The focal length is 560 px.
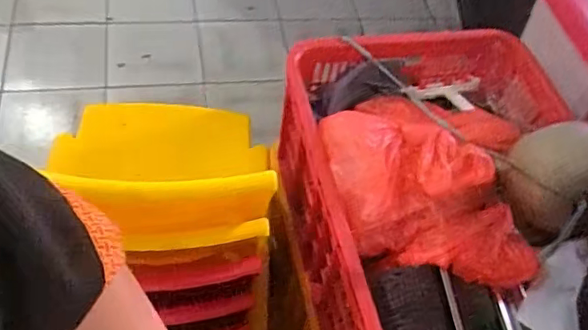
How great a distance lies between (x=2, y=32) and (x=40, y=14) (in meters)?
0.15

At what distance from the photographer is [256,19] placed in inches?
87.39

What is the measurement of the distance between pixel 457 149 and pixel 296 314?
1.670 ft

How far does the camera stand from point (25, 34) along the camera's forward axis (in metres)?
1.88

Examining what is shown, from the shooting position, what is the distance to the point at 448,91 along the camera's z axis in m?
1.03

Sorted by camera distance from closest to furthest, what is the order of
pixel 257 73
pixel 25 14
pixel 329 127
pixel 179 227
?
pixel 179 227, pixel 329 127, pixel 25 14, pixel 257 73

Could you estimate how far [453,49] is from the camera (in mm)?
991

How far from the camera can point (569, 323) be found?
0.69 meters

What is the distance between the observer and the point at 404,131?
0.80 m

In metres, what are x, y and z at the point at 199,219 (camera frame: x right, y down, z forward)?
(-0.101, 0.058, 0.593)

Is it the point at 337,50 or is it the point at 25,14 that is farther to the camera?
the point at 25,14

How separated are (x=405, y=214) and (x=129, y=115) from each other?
0.46 metres

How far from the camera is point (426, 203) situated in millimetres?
761

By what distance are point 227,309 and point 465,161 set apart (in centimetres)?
36.0

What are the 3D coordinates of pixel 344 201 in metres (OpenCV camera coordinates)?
(0.068, 0.049, 0.751)

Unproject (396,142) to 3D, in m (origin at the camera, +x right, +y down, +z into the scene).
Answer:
(0.140, -0.031, 0.767)

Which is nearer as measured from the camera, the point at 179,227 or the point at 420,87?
the point at 179,227

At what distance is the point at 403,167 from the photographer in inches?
30.06

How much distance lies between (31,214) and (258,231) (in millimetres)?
355

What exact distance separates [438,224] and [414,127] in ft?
0.48

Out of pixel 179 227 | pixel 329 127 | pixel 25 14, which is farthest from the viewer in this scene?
pixel 25 14

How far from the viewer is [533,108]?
0.95m
